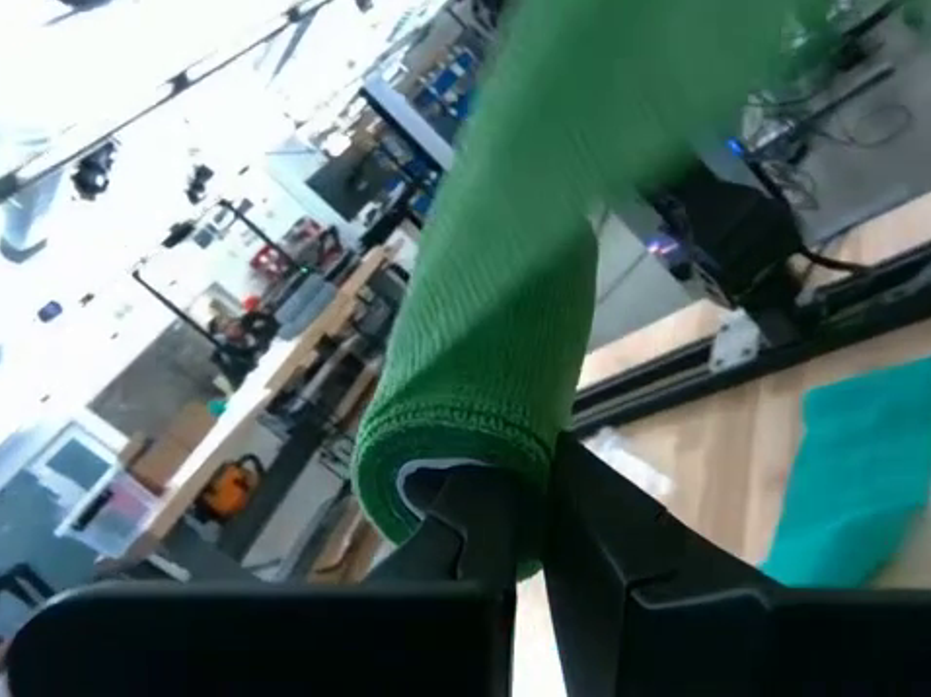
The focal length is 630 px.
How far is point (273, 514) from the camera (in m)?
2.56
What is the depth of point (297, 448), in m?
2.73
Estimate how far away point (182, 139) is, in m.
4.48
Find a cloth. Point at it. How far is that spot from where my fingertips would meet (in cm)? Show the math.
Where the fingertips would meet: pixel (530, 462), depth: about 11.0 cm
Cloth: pixel (863, 470), depth: about 45.7 cm
Ahead = object depth - fingertip depth = 45.7 - 11.0 = 34.7 cm
Right of the fingertips: about 27.7 cm
Down from the fingertips: about 6.7 cm
Distance = sqrt(ahead^2 + right^2 + down^2) = sqrt(34.7^2 + 27.7^2 + 6.7^2) = 44.9 cm
